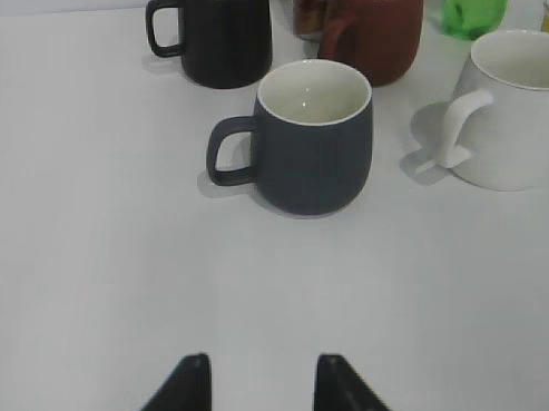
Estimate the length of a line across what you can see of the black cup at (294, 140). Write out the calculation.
True size ≈ 11.2 cm
Endpoints: (269, 203), (327, 60)
Size in the image = √((327 − 269)² + (203 − 60)²) = 154 px
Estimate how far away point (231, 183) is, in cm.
40.8
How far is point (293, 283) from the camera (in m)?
0.362
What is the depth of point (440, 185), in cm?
42.1
